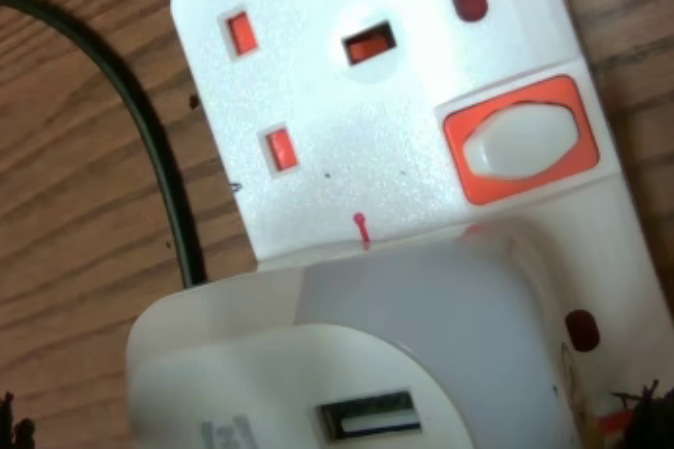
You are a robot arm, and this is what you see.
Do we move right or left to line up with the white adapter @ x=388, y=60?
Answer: Right.
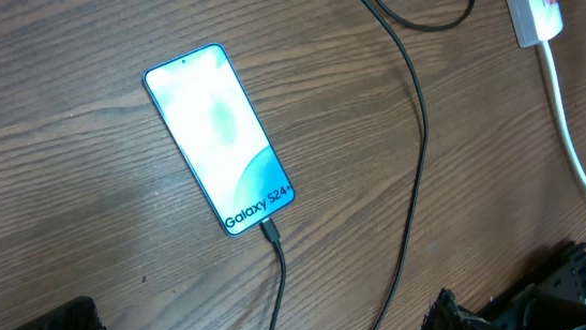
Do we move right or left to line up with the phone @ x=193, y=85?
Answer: Left.
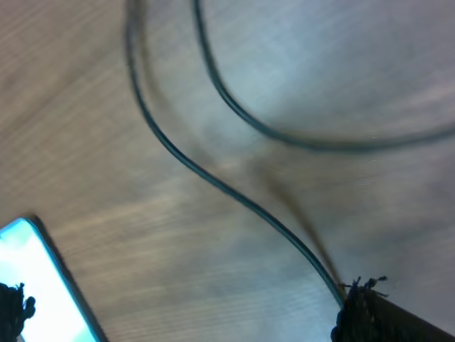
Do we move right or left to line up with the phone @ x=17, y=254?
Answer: Left.
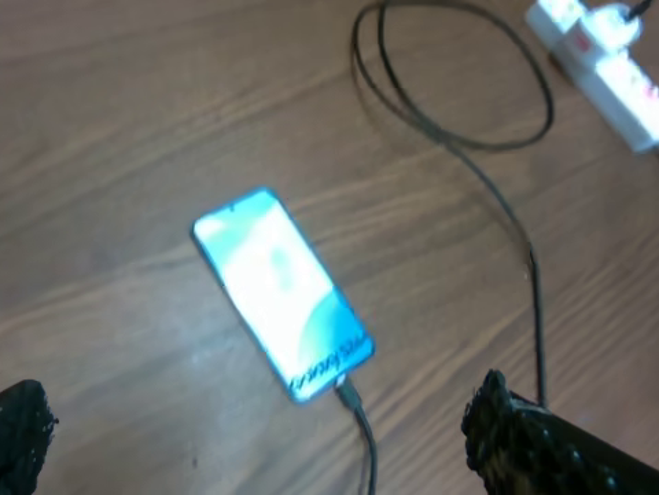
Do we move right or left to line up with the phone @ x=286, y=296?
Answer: Right.
